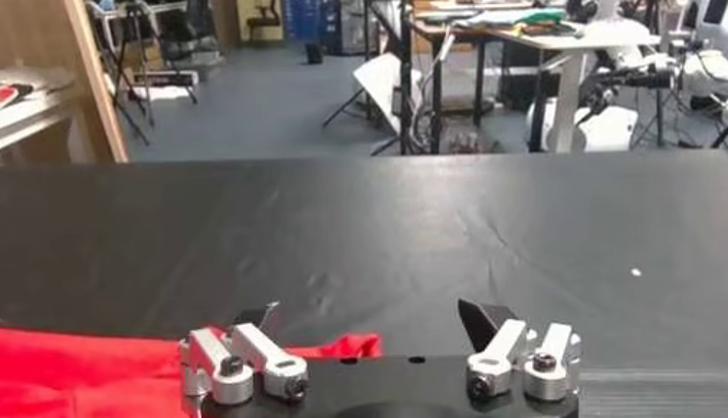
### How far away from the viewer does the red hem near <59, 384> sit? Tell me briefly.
About 267 mm from the camera.

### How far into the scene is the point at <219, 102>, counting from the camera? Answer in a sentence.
Its depth is about 4197 mm.

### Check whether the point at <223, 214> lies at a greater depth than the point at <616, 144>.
Nope.

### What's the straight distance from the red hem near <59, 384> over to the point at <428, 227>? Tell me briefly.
About 294 mm.

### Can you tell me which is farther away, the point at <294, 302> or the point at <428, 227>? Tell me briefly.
The point at <428, 227>, I'd say.

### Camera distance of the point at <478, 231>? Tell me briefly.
Estimated at 416 mm.

